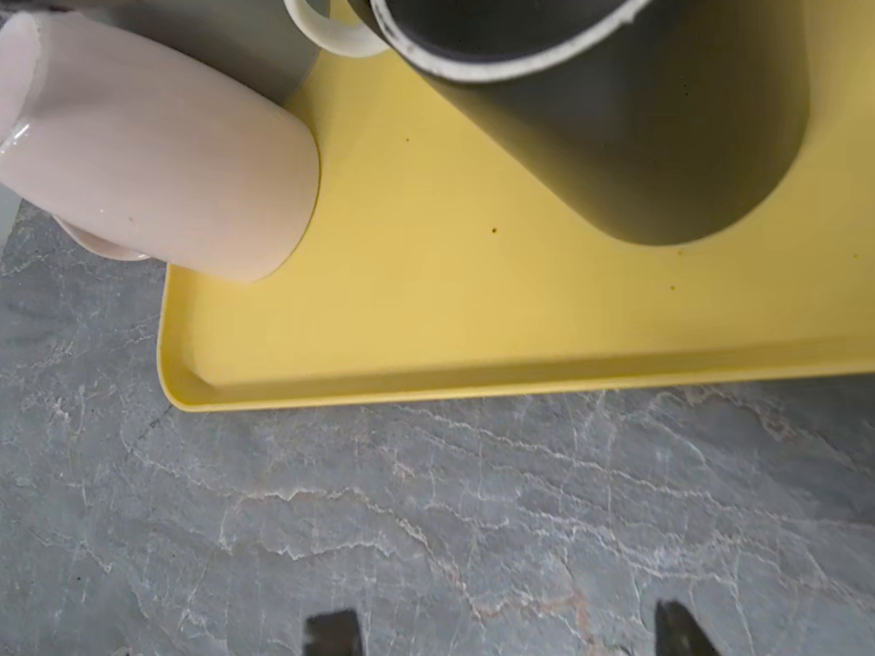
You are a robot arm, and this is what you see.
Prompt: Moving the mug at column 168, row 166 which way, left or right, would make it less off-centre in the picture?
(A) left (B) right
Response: B

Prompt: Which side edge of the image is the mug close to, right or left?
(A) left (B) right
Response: A

